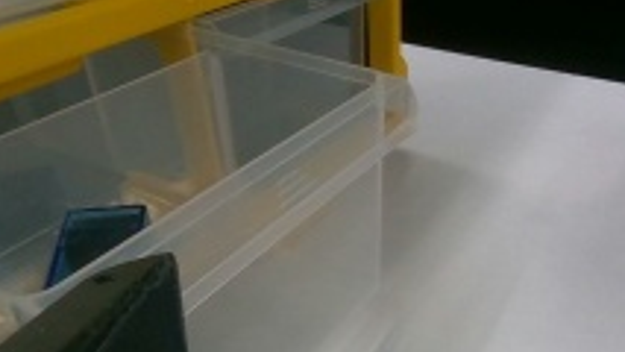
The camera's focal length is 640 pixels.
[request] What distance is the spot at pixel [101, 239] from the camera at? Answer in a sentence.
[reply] The depth is 17.6 cm.
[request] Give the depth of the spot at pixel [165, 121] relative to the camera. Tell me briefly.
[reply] Depth: 21.9 cm.
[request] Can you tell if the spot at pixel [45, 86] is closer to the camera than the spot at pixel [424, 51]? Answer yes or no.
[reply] yes
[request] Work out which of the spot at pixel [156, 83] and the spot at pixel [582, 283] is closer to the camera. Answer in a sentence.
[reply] It's the spot at pixel [156, 83].
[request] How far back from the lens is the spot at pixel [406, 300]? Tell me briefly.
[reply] Maybe 25.5 cm.
